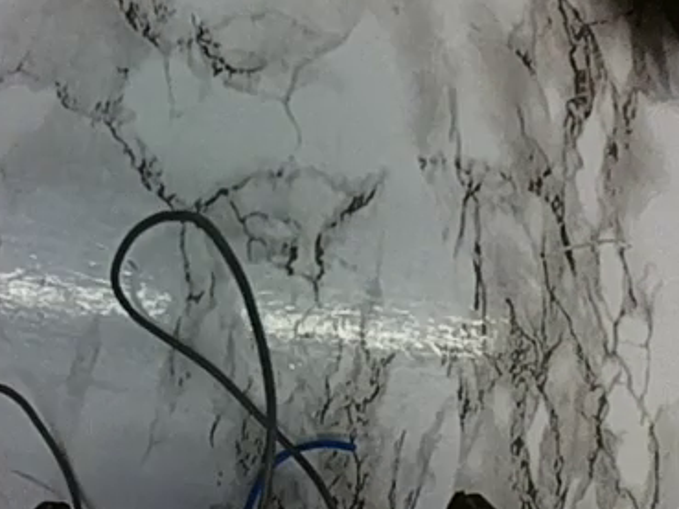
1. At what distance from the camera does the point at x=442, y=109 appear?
approximately 6.2 in
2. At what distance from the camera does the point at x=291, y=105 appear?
approximately 5.9 in
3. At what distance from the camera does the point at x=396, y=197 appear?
approximately 6.1 in
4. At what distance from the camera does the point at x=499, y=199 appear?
approximately 6.3 in
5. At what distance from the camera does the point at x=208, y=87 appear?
approximately 5.8 in
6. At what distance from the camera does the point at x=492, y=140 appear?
approximately 6.3 in
